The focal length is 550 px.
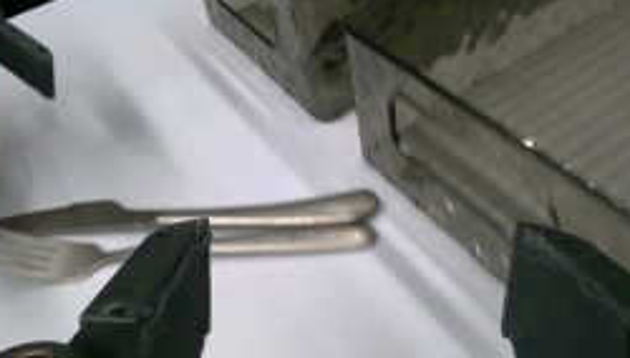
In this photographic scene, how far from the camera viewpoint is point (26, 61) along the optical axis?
263 millimetres

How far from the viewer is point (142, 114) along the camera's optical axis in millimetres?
340

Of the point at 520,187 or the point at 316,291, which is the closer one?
the point at 520,187

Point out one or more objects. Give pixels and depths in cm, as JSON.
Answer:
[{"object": "knife", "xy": [149, 215], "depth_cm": 27.2}]

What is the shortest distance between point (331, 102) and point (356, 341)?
135 mm

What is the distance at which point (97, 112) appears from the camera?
0.349m

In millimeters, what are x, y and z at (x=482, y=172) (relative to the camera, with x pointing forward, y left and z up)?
(196, -59, 2)

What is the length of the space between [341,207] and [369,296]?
4.7cm

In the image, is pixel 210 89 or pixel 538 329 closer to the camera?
pixel 538 329

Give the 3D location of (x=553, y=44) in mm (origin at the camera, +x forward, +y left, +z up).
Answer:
(319, -135, 76)

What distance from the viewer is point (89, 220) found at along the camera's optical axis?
0.916 feet

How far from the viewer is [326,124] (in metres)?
0.304

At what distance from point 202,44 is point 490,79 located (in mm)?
194

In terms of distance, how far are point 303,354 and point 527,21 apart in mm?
214

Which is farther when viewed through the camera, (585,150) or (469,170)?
(585,150)

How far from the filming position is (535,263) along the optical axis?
0.090m

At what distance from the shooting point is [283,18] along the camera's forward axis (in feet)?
0.892

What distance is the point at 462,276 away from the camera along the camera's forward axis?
0.223 metres
